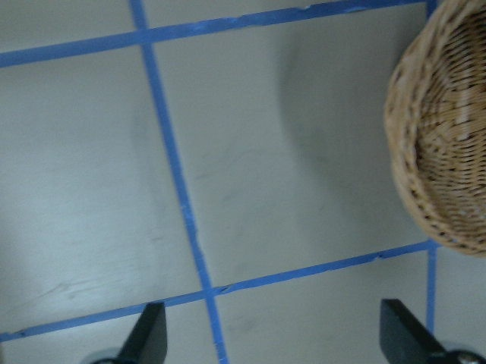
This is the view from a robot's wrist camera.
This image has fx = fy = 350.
[INFO] claw tip to the basket at pixel [436, 101] distance: 10 inches.
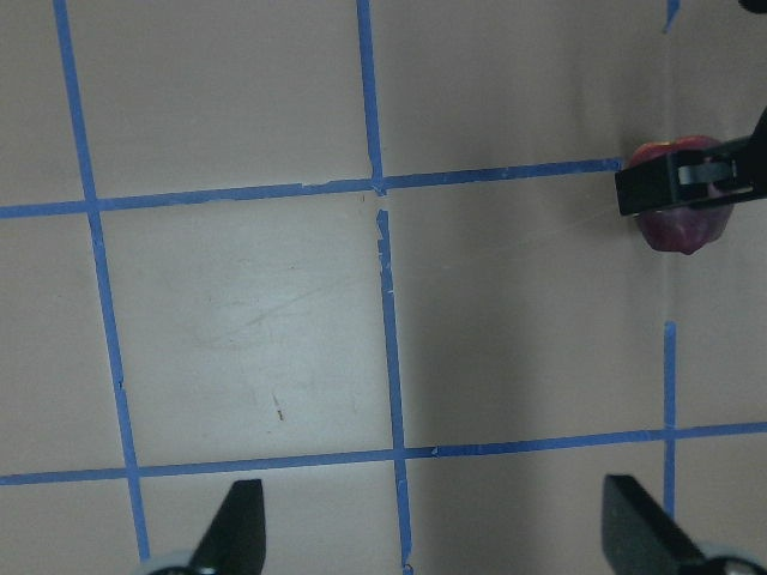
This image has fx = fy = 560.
[INFO] claw tip to the maroon apple at pixel [683, 230] distance: 13 inches.
